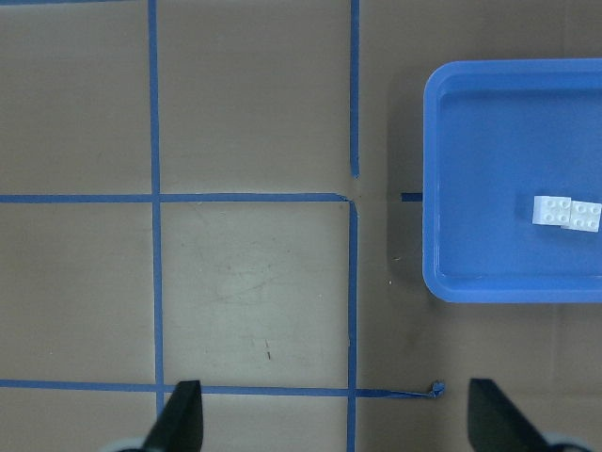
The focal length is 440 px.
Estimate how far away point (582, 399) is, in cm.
52.2
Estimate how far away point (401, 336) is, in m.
0.531
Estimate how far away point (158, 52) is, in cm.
52.7
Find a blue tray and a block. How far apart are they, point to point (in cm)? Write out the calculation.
Blue tray: pixel (513, 127), depth ≈ 50.6 cm
Block: pixel (550, 209), depth ≈ 49.0 cm
Gap across the image ≈ 10.2 cm
Depth gap = 50.6 - 49.0 = 1.6 cm
Distance = √(gap across the image² + depth gap²) = √(10.2² + 1.6²) = 10.3 cm
